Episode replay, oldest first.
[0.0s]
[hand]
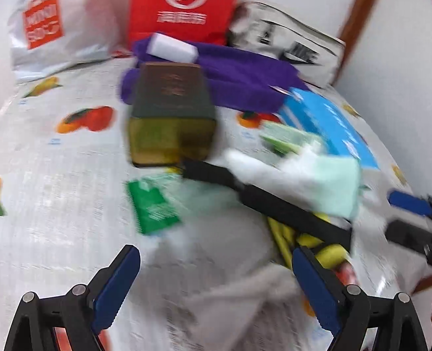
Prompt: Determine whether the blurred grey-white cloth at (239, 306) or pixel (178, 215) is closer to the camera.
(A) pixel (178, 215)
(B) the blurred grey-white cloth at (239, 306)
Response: B

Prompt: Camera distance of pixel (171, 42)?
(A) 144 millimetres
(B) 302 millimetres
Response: B

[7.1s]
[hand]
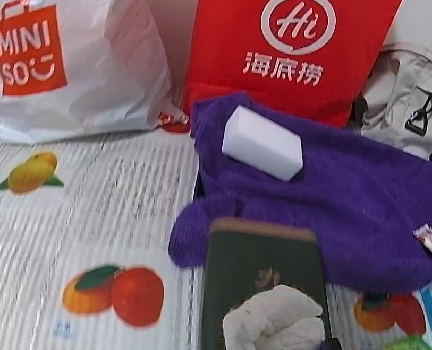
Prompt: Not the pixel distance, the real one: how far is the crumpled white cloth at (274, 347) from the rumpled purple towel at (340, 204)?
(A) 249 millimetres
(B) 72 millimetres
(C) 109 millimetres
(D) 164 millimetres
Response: A

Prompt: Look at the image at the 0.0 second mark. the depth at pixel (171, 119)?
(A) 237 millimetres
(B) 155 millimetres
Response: B

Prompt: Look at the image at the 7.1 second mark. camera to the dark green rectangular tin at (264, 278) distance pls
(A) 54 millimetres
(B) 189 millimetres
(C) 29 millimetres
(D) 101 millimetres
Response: B

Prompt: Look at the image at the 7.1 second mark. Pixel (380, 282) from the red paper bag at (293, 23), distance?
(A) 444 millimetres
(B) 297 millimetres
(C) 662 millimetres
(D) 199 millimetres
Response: B

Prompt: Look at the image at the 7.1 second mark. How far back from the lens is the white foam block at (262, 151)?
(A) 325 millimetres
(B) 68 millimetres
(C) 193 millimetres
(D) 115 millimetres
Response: A

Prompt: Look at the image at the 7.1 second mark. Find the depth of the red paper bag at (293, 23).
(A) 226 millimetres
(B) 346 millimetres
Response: B

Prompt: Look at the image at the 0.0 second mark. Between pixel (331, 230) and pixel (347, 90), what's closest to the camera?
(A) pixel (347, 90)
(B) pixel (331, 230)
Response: B

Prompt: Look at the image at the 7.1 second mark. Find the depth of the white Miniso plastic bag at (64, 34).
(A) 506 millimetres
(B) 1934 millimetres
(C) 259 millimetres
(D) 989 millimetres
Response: C

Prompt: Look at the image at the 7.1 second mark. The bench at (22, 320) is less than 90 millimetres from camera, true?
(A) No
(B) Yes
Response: A

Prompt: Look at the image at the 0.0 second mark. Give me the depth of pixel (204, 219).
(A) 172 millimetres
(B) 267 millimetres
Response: A

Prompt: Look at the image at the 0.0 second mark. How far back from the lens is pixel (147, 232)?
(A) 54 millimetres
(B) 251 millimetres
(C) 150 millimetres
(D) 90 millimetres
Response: C

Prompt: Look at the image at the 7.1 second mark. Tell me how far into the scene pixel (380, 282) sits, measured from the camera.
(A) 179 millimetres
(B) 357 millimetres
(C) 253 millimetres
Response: C

